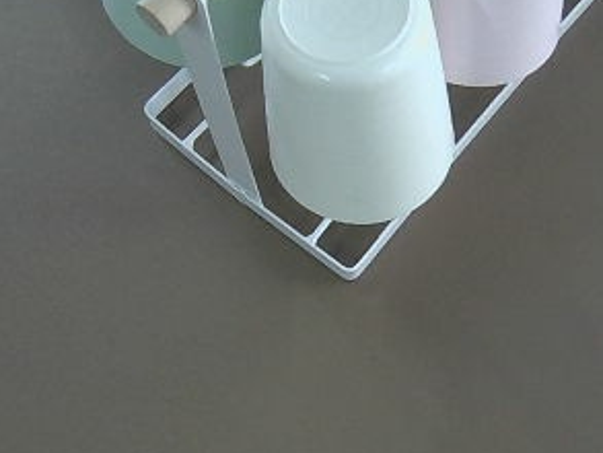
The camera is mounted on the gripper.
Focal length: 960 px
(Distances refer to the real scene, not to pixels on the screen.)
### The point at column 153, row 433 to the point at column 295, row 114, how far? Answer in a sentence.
The distance is about 18.1 cm.

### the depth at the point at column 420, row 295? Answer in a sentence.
The camera is 45.9 cm from the point at column 420, row 295.

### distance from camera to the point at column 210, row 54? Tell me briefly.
Roughly 34.9 cm from the viewpoint.

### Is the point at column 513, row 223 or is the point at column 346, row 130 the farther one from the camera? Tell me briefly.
The point at column 513, row 223, I'd say.

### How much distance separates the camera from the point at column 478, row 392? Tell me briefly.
Looks like 44.0 cm.

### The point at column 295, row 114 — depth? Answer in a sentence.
Its depth is about 34.2 cm.

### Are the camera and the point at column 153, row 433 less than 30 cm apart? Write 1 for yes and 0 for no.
0

